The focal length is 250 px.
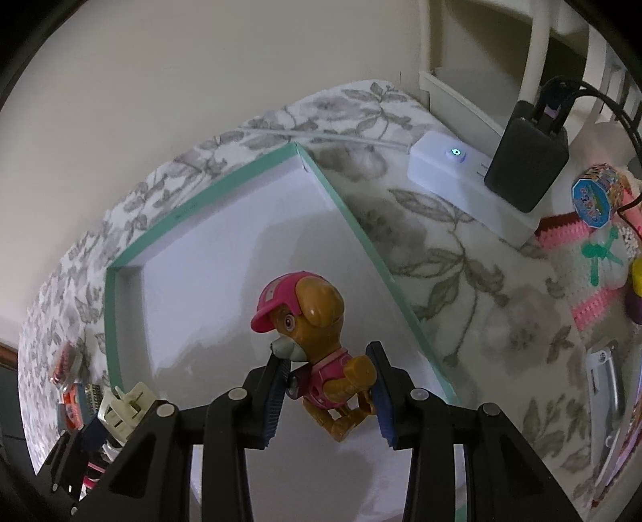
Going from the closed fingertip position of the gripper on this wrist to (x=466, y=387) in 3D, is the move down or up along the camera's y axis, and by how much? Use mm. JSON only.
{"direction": "down", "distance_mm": 27}

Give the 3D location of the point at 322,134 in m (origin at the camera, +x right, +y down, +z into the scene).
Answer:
(-0.003, -0.154, 0.222)

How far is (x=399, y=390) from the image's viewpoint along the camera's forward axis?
7.9 centimetres

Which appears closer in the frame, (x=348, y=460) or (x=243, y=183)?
(x=348, y=460)

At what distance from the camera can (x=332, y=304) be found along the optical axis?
3.57 inches

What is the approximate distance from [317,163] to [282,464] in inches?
9.41

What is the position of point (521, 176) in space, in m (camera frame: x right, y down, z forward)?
(0.120, -0.066, 0.105)

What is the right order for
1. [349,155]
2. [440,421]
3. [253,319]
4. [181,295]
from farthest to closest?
[349,155]
[181,295]
[253,319]
[440,421]

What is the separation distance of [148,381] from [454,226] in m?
0.27

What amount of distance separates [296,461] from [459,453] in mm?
98

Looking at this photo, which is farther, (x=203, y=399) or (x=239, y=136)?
(x=239, y=136)

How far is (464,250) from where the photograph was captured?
154 millimetres

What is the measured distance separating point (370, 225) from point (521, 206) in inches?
4.43

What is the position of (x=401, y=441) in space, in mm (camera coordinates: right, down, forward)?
(23, 49, 62)

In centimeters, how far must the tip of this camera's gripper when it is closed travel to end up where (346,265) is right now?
6.0

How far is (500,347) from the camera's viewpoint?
12.6 cm

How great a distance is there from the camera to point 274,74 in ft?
0.76

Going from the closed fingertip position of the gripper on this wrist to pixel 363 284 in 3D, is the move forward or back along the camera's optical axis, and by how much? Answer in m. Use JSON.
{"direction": "forward", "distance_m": 0.026}

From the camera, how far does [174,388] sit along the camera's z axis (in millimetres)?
151

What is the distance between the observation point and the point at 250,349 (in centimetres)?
15.3

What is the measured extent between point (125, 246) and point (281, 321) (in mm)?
266

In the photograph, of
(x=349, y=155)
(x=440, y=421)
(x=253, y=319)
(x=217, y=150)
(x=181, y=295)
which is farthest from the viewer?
(x=217, y=150)

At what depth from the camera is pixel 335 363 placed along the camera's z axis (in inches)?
3.67

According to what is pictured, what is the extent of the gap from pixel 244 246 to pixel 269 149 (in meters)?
0.12

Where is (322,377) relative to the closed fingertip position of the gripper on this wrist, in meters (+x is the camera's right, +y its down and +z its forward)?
(-0.003, 0.000, -0.038)

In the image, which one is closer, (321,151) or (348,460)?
(348,460)

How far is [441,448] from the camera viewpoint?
0.166 ft
